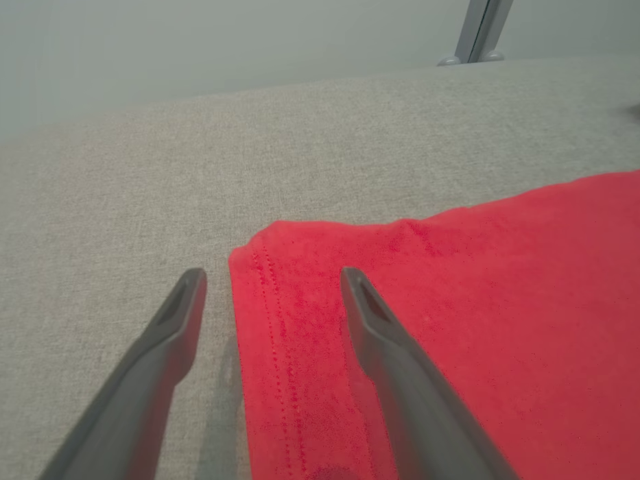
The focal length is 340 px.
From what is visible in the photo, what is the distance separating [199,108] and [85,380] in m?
0.210

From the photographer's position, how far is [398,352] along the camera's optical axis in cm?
7.6

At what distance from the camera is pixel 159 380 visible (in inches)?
2.55

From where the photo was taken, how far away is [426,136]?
0.212 m

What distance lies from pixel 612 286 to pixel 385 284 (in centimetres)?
8.9

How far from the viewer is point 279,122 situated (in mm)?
232

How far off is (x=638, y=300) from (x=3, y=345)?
26.2 cm

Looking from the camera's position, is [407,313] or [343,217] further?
[343,217]

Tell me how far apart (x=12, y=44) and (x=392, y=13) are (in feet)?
1.765

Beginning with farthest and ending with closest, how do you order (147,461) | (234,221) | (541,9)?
(541,9) > (234,221) > (147,461)

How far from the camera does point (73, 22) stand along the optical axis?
39.3 centimetres

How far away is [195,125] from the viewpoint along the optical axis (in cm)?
23.7

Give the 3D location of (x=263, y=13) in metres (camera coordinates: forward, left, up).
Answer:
(0.438, 0.077, 0.310)

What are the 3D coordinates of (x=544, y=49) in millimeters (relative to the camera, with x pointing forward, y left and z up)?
(567, -365, 311)

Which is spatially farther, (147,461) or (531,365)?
(531,365)

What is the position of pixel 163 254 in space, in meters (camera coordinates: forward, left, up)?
(0.157, 0.076, -0.007)

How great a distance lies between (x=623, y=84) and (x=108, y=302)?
0.371 m

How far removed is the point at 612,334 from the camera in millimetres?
131

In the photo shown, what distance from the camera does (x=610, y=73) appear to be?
0.276 metres

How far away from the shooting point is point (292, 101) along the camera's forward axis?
0.255m

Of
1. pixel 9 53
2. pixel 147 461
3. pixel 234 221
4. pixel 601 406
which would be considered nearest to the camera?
pixel 147 461

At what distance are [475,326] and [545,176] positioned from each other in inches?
4.09

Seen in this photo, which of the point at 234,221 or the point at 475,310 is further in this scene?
the point at 234,221
